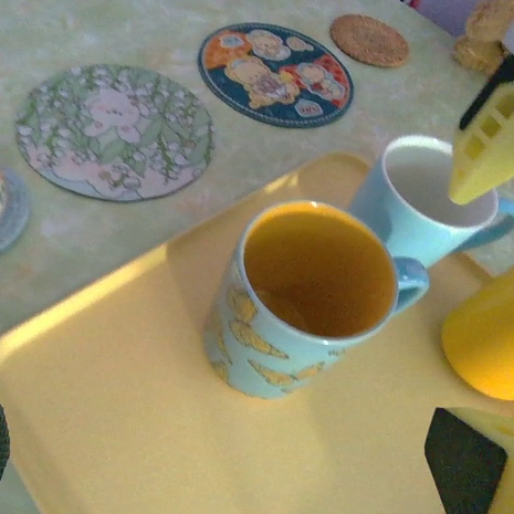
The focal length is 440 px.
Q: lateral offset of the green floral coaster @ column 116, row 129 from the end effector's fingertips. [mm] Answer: 95mm left, approximately.
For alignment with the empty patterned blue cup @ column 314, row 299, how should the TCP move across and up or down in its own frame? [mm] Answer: Go 68mm right and 95mm down.
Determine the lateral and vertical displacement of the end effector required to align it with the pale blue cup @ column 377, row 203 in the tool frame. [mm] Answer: It's 108mm right and 35mm down.
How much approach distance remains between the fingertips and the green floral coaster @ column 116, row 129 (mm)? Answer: 342mm from the fingertips.
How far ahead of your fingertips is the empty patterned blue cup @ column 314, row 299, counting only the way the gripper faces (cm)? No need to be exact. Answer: 18cm or so.
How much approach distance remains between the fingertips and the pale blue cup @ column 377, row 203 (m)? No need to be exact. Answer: 0.21m ahead.
